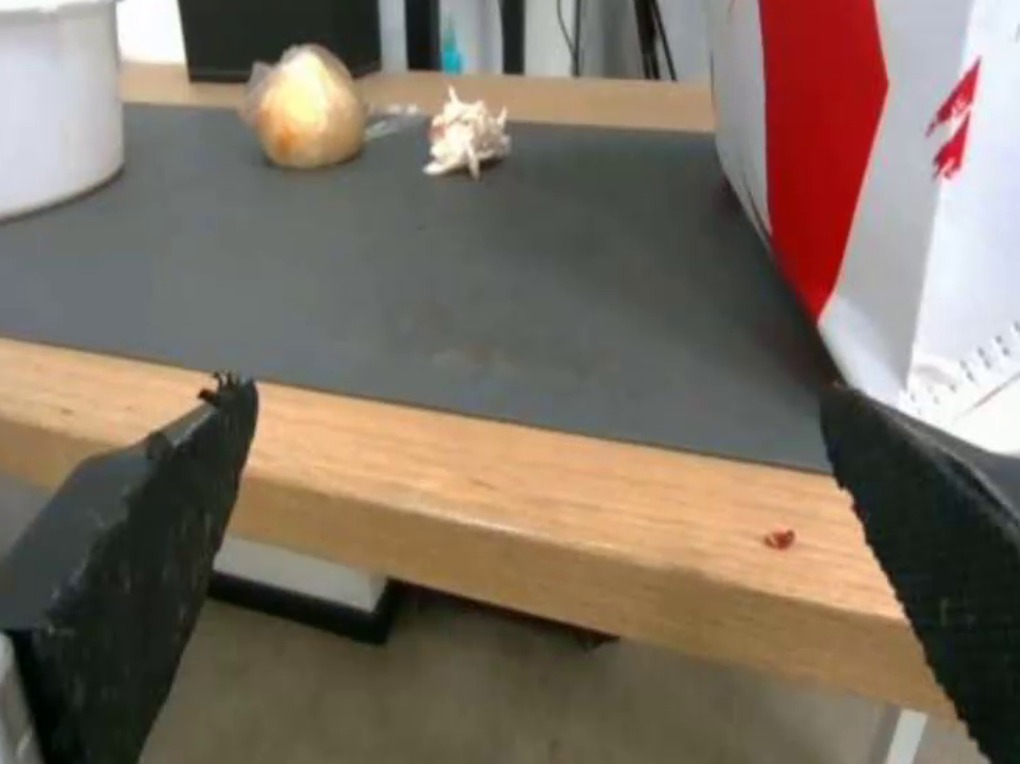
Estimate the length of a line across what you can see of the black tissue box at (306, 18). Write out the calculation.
Physical span: about 22.8 cm
Opposite edges: (181, 25), (378, 15)
Span in pixels = sqrt((378 - 181)^2 + (25 - 15)^2) = 197 px
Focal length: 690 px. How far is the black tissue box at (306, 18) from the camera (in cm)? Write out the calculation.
Depth = focal length * physical span / span in pixels = 690 * 22.8 / 197 = 79.9 cm
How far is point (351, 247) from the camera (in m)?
0.388
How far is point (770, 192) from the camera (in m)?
0.269
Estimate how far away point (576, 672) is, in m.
1.186
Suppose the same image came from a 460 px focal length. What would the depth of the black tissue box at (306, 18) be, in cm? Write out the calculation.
Depth = focal length * physical span / span in pixels = 460 * 22.8 / 197 = 53.2 cm
